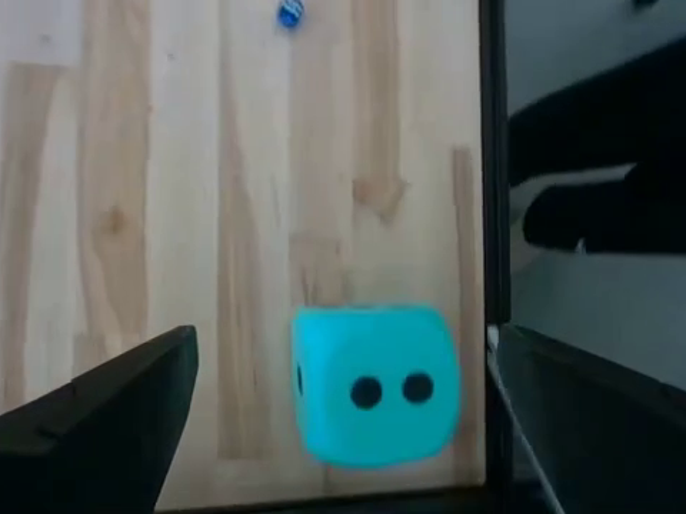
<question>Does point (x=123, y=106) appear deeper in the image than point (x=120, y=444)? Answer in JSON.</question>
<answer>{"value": true}</answer>
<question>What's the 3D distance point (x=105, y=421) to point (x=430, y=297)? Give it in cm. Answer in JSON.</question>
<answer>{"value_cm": 27.8}</answer>
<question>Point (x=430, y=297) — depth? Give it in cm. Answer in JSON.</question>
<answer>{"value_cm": 32.5}</answer>
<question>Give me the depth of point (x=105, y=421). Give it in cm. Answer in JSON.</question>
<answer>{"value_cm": 6.4}</answer>
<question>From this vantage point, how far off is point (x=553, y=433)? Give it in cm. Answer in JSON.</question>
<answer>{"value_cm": 8.9}</answer>
